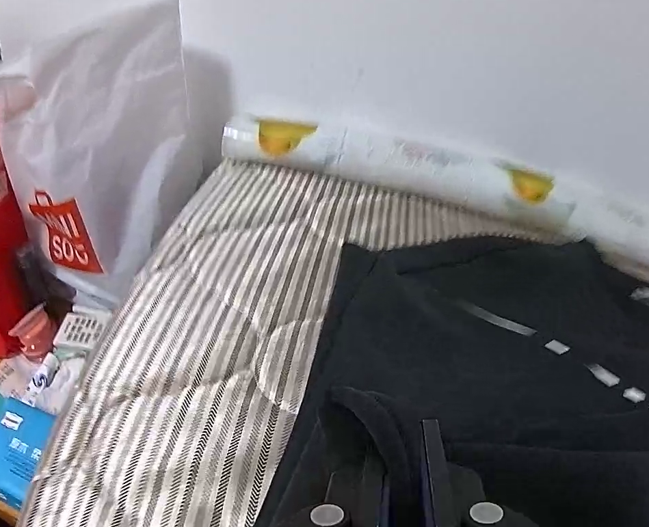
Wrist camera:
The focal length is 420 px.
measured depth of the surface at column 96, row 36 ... 285 millimetres.
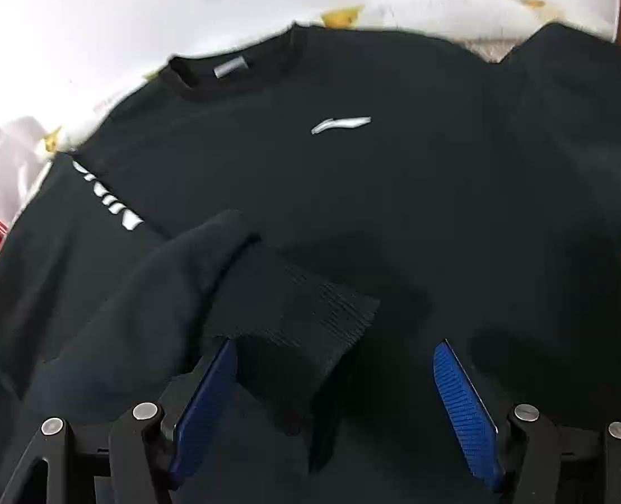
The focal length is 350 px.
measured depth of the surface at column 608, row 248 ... 126 millimetres.
